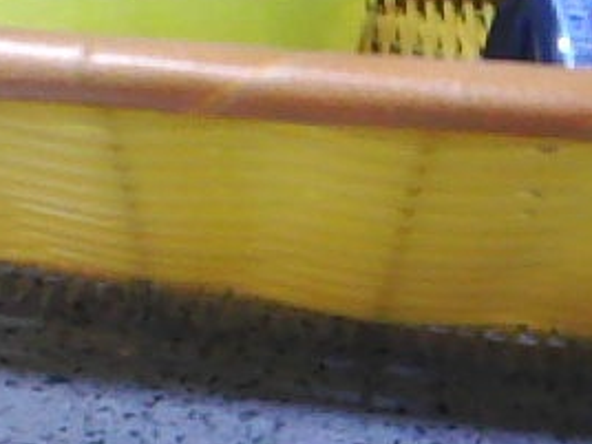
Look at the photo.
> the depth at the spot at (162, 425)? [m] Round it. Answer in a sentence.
The distance from the camera to the spot at (162, 425) is 0.18 meters.
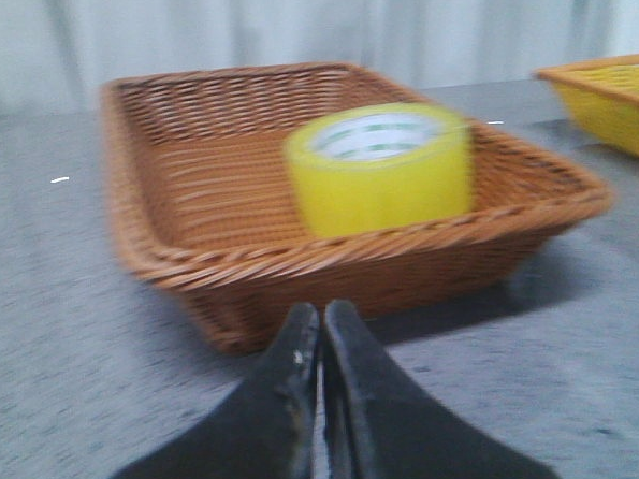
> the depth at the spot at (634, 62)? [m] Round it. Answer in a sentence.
The distance from the camera to the spot at (634, 62) is 0.55 meters.
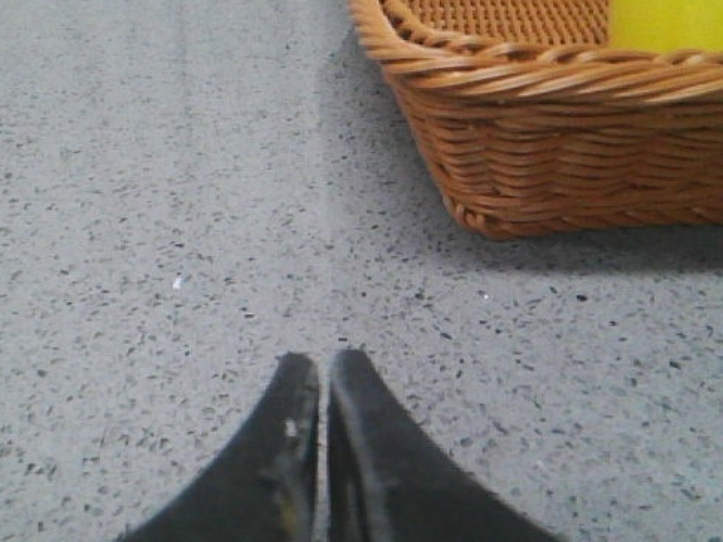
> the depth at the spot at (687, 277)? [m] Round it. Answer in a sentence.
The distance from the camera to the spot at (687, 277) is 0.22 meters.
